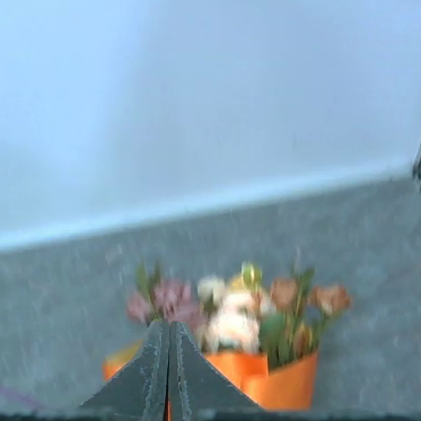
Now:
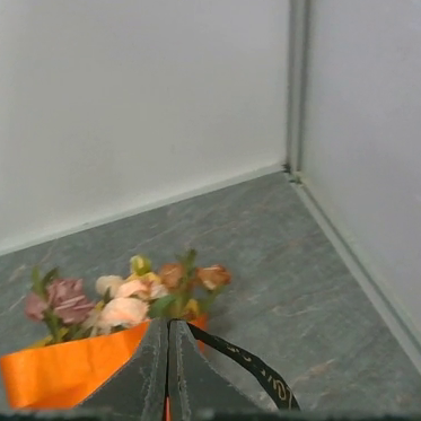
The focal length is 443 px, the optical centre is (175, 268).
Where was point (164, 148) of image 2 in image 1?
[286, 141]
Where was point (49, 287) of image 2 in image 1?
[157, 291]
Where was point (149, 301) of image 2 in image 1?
[259, 318]
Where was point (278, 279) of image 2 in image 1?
[400, 305]
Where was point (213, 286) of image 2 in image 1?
[331, 310]
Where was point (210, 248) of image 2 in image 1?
[324, 259]
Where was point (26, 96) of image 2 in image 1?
[152, 76]
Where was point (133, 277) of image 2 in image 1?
[240, 284]
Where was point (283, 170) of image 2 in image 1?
[413, 177]
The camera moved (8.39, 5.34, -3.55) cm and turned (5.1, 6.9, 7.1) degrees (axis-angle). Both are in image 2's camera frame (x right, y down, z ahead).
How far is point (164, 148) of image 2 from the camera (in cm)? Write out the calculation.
In image 1: (286, 141)
Lens distortion: small
With the camera's turn undone = (286, 141) rotated by (-5.1, -6.9, -7.1) degrees = (216, 176)
Disparity in x = 216 - 164 = 52 px
Pixels from centre = 216 - 175 = 41 px
Depth = (focal length · move right - pixels from centre · move ahead) / disparity = (443 · 8.39 - 41 · (-3.55)) / 52 = (3716.77 - (-145.55)) / 52 = 3862.32 / 52 = 74.3 cm
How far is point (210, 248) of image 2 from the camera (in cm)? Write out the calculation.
In image 1: (324, 259)
Lens distortion: small
With the camera's turn undone = (324, 259) rotated by (-5.1, -6.9, -7.1) degrees = (267, 284)
Disparity in x = 267 - 210 = 57 px
Pixels from centre = 267 - 175 = 92 px
Depth = (focal length · move right - pixels from centre · move ahead) / disparity = (443 · 8.39 - 92 · (-3.55)) / 57 = (3716.77 - (-326.6)) / 57 = 4043.37 / 57 = 70.9 cm
